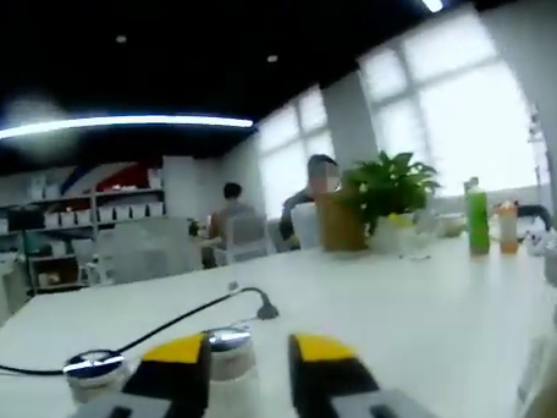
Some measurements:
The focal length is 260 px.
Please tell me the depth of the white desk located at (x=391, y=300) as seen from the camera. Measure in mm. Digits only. 395
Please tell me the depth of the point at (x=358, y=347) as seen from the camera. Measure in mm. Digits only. 261
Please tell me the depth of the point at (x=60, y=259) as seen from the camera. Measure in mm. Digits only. 3232
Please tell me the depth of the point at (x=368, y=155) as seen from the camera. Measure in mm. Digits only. 2761
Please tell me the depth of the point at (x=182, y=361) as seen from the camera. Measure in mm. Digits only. 77
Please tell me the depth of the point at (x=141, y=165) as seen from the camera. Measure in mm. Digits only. 4530
